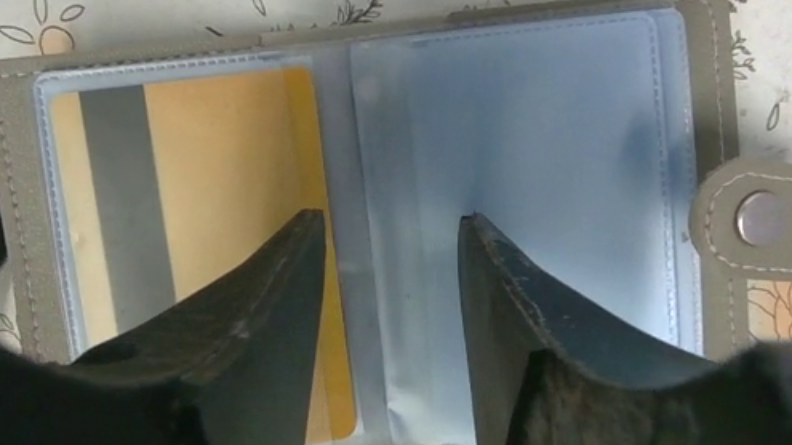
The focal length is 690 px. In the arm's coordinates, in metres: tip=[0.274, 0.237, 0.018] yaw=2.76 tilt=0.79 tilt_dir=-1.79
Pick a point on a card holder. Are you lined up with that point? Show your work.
Card holder: pixel (540, 116)
Going straight down, the gripper lands at: (392, 225)
Error right in the picture ≈ 0.032 m
Error up in the picture ≈ 0.025 m
Picture right, in the arm's axes = (cos(yaw), sin(yaw)) = (cos(2.76), sin(2.76)) = (-0.928, 0.372)
Picture up, in the arm's axes = (-sin(yaw), cos(yaw)) = (-0.372, -0.928)
Move = error right * picture right + error up * picture up = 0.032 * (-0.928, 0.372) + 0.025 * (-0.372, -0.928) = (-0.039, -0.011) m
Goal = tip + move = (0.274, 0.237) + (-0.039, -0.011) = (0.235, 0.226) m
Length of the move = sqrt((-0.039)^2 + (-0.011)^2) = 0.041 m
Lined up (within 0.02 m)? 0.041 >= 0.02, so no
